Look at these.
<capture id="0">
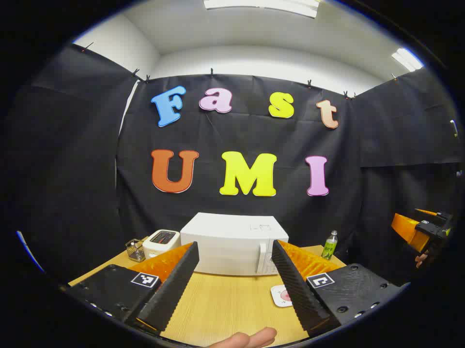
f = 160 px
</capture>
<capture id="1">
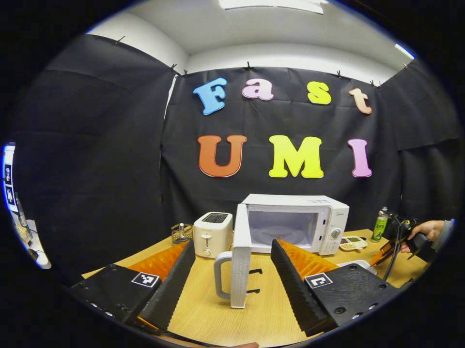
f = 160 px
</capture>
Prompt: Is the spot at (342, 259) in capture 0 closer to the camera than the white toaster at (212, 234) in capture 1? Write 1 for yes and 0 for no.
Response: 0

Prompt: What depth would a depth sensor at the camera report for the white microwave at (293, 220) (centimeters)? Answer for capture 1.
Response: 63.5

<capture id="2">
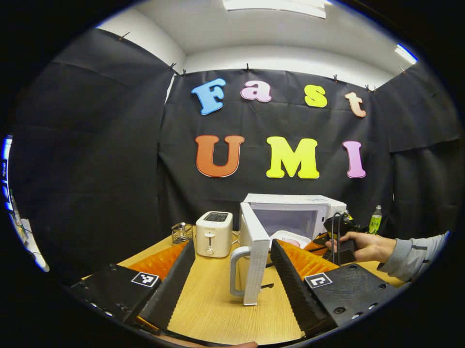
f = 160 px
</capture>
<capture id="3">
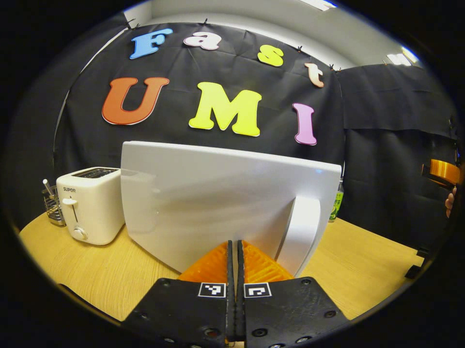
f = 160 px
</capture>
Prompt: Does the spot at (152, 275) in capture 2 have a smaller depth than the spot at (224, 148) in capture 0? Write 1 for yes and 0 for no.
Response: 1

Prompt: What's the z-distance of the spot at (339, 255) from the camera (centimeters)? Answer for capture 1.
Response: 45.4

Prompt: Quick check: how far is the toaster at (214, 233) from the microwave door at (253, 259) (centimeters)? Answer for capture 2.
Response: 32.2

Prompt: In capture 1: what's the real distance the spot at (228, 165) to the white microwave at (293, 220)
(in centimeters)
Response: 55.6

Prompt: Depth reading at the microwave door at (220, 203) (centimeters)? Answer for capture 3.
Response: 15.6

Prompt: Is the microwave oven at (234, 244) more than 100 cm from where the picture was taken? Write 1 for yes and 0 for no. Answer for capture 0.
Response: 0

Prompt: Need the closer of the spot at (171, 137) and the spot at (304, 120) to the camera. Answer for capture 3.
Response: spot at (171, 137)

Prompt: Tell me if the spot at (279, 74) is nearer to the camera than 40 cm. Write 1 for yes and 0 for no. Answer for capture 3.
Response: 0

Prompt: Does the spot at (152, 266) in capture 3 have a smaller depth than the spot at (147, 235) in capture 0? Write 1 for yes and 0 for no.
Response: 1

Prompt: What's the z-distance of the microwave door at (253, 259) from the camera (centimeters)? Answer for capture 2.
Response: 22.3

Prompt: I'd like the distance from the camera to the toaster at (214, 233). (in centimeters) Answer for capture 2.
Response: 51.8

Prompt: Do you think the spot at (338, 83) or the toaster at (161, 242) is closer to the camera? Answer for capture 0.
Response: toaster at (161, 242)

